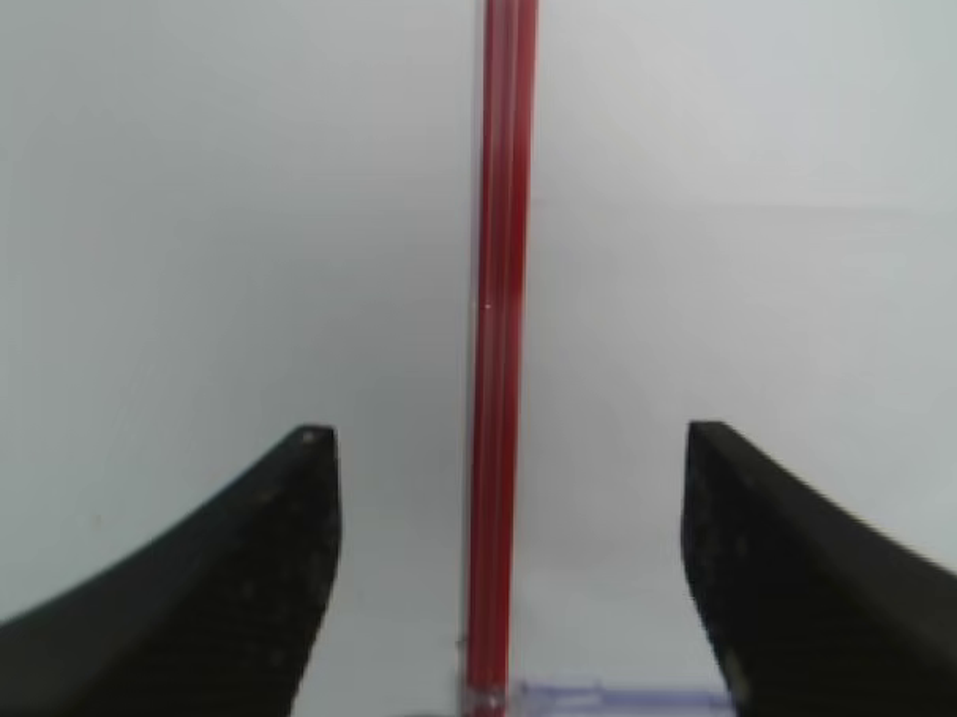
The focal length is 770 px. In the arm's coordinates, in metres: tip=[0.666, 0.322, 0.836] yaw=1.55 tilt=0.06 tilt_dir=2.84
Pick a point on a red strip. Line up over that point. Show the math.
Red strip: at (510, 13)
Where the gripper would land: (504, 344)
Error right in the picture: about 0.002 m
Error up in the picture: about 0.071 m
Picture right, in the arm's axes = (cos(yaw), sin(yaw)) = (cos(1.55), sin(1.55)) = (0.021, 1.000)
Picture up, in the arm's axes = (-sin(yaw), cos(yaw)) = (-1.000, 0.021)
Move = error right * picture right + error up * picture up = 0.002 * (0.021, 1.000) + 0.071 * (-1.000, 0.021) = (-0.071, 0.003) m
New position = tip + move = (0.666, 0.322) + (-0.071, 0.003) = (0.595, 0.325) m
Length of the move = sqrt((-0.071)^2 + 0.003^2) = 0.071 m
Lined up already (within 0.02 m)? 0.071 >= 0.02, so no
